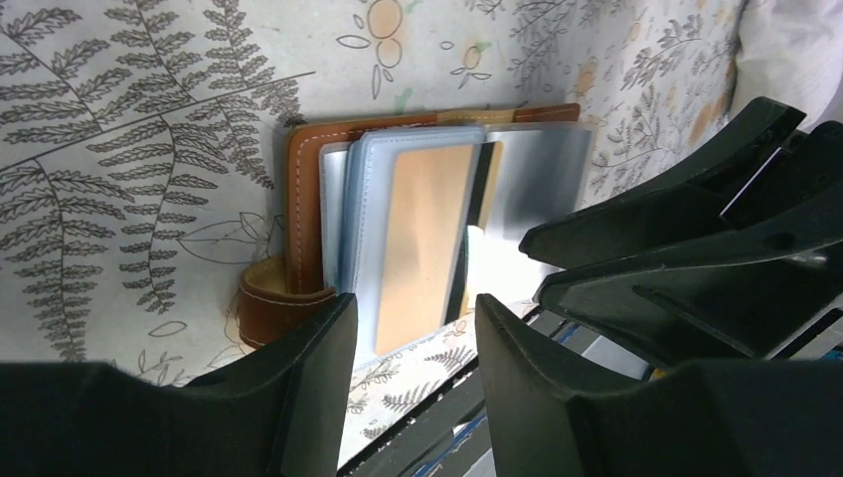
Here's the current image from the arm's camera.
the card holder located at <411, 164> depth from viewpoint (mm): 140
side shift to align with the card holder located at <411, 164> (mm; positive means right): -2
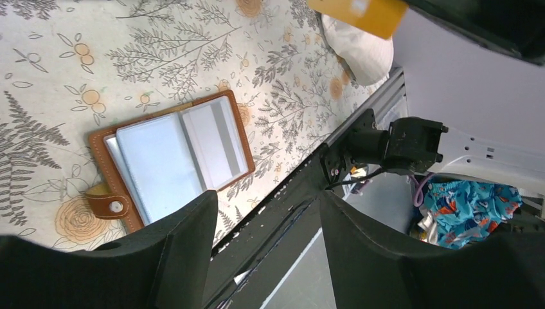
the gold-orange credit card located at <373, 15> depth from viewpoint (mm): 138
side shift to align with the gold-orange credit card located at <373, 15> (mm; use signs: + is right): 52
